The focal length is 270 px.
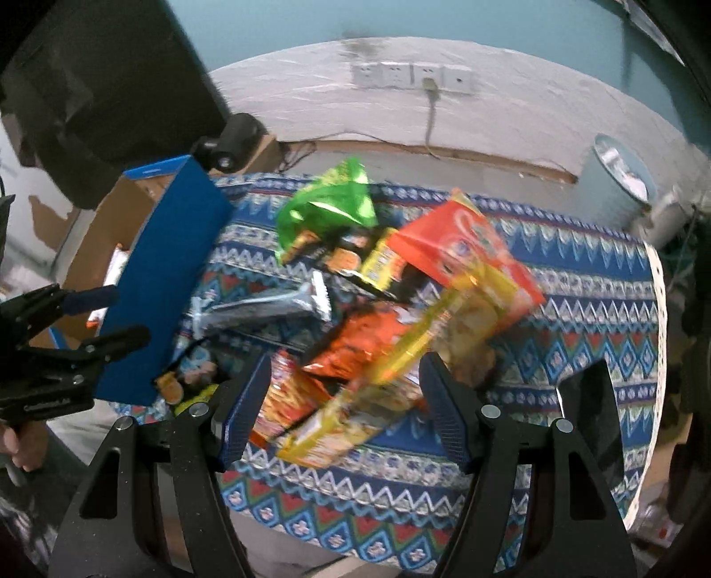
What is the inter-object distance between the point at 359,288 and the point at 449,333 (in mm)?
142

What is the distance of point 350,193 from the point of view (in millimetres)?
243

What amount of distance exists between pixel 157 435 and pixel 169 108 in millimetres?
927

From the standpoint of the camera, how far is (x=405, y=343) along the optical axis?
0.576 ft

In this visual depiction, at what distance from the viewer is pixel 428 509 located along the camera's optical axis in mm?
177

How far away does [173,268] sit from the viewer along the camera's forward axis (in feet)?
0.94

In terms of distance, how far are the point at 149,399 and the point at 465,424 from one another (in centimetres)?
36.1

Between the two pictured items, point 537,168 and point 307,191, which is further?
point 537,168

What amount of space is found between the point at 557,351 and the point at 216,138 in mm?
1036

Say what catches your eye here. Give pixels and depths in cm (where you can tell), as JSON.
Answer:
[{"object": "long yellow bar", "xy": [378, 383], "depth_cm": 17.1}, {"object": "box", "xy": [165, 285], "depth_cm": 27.7}, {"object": "cloth", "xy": [591, 303]}, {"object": "orange packet", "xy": [356, 343], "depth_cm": 20.3}]

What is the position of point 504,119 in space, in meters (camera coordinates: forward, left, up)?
(0.584, -0.463, 0.487)

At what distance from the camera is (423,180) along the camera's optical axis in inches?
30.67

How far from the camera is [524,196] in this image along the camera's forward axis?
68.6 cm

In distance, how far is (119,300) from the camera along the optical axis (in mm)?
216

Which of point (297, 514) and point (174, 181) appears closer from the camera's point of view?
point (297, 514)

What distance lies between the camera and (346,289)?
0.954 ft

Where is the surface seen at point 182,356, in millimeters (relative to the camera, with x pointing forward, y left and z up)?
(251, 173, -74)
